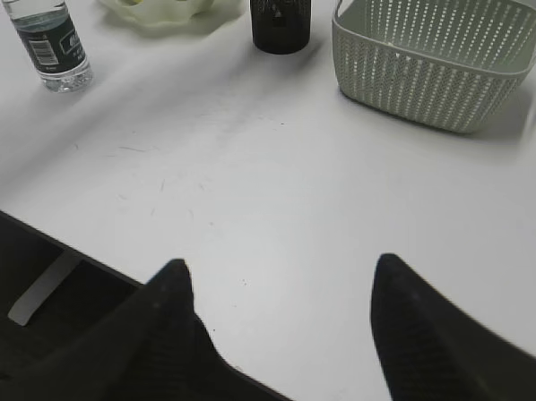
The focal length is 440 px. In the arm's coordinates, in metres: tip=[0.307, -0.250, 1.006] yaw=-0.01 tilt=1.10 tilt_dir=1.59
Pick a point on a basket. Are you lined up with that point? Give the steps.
Basket: at (435, 63)
Spot straight below the gripper: below the image
Offset right in the image ≈ 0.140 m
Offset up in the image ≈ 0.300 m
Image right, in the arm's axes = (cos(yaw), sin(yaw)) = (cos(-0.01), sin(-0.01)) = (1.000, -0.010)
Image up, in the arm's axes = (-sin(yaw), cos(yaw)) = (0.010, 1.000)
Move = offset right × image right + offset up × image up = 0.140 × (1.000, -0.010) + 0.300 × (0.010, 1.000) = (0.143, 0.299) m
New position = tip + move = (0.307, -0.250) + (0.143, 0.299) = (0.450, 0.049) m
Distance to move = √(0.143² + 0.299²) = 0.331 m
Lined up (within 0.02 m)? 0.331 ≥ 0.02, so no
